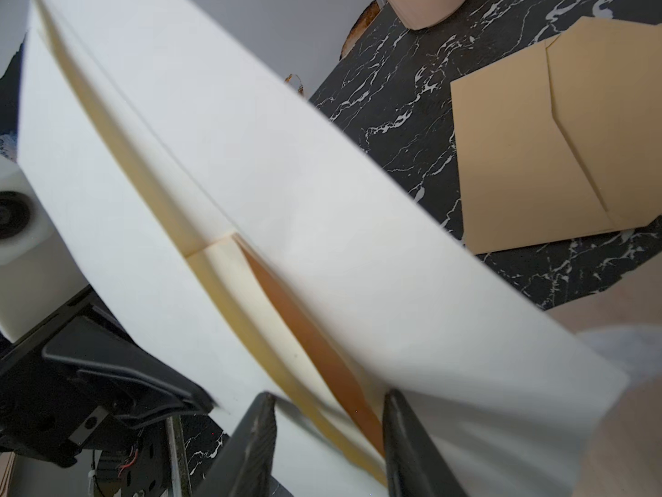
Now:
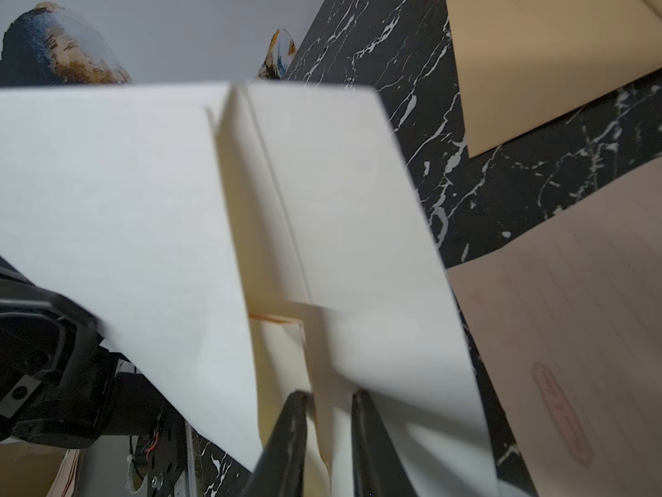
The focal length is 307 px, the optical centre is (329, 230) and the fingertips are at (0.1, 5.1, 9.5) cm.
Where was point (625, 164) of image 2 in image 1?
[572, 293]
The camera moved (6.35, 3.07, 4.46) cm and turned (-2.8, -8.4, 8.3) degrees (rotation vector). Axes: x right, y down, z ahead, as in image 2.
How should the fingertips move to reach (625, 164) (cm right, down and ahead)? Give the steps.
Same point in image 1: (572, 293)
Lens distortion: small, but non-square pixels can throw off triangulation
Estimated depth ≈ 13.4 cm
Right of the camera ≈ 13.0 cm
Down from the camera ≈ -2.7 cm
From the fingertips = (right, down, depth) - fingertips = (13.0, -2.7, 13.4) - (0.1, 5.1, 9.5) = (12.9, -7.8, 3.9) cm
Would the fingertips close on that exact spot? no
